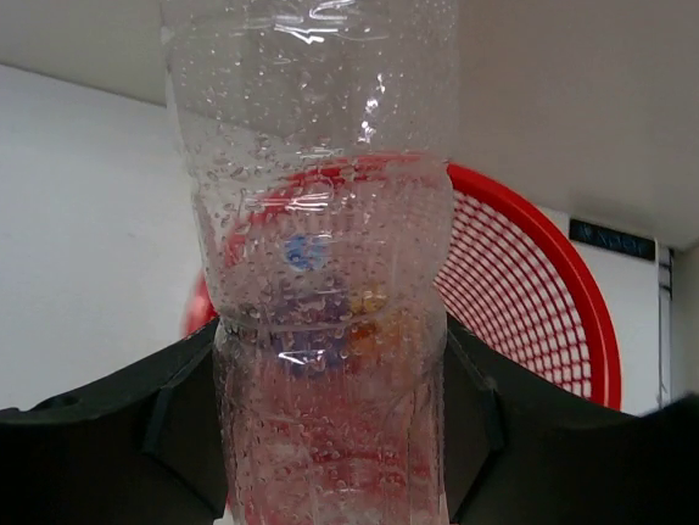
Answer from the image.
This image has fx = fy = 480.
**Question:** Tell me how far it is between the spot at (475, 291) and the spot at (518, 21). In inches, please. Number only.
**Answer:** 8.7

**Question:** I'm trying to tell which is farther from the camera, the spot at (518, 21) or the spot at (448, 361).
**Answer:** spot at (518, 21)

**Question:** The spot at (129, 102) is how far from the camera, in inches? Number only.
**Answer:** 22.9

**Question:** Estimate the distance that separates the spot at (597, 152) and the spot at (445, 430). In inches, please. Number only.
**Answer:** 17.9

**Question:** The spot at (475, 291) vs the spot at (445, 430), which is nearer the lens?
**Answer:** spot at (445, 430)

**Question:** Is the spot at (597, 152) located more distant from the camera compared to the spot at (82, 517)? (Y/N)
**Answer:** Y

